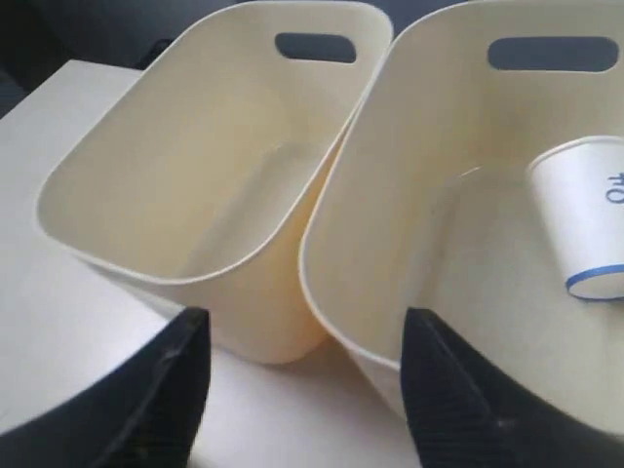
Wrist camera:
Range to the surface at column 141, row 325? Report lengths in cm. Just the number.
39.9
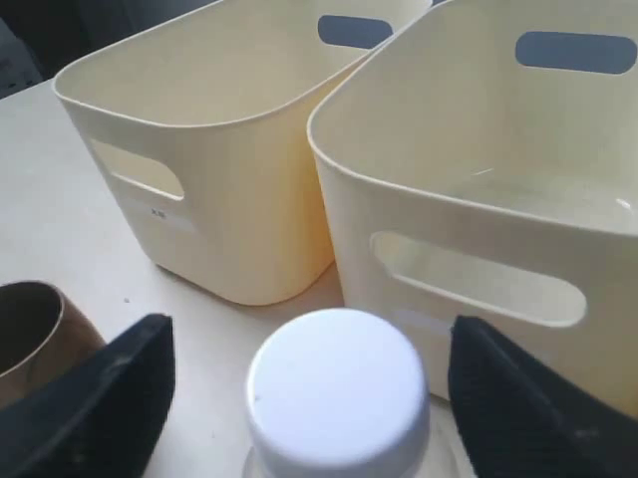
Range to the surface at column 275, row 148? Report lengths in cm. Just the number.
24.7
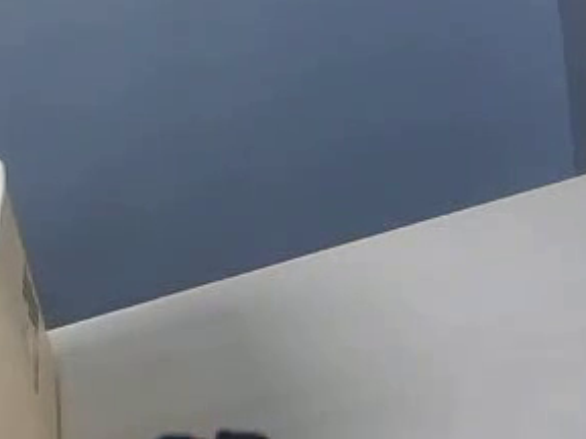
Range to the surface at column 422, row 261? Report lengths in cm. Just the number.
65.5
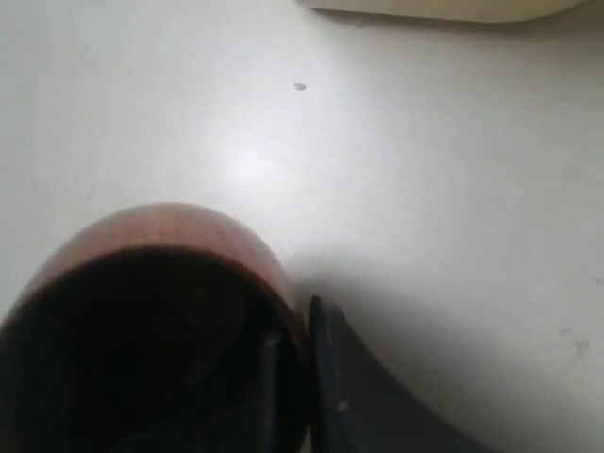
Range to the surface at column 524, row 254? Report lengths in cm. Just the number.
14.4
